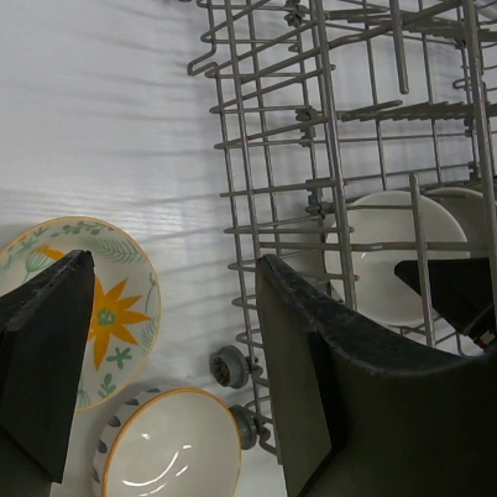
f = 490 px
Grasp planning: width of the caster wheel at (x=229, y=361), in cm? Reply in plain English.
The width of the caster wheel at (x=229, y=361) is 3.2 cm.
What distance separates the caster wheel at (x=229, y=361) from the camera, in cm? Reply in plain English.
The range from the camera to the caster wheel at (x=229, y=361) is 40.2 cm.
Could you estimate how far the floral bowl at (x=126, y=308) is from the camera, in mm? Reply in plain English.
Relative to the camera, the floral bowl at (x=126, y=308) sits at a depth of 340 mm.
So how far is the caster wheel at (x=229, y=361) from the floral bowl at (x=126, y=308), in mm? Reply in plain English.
The caster wheel at (x=229, y=361) and the floral bowl at (x=126, y=308) are 114 mm apart.
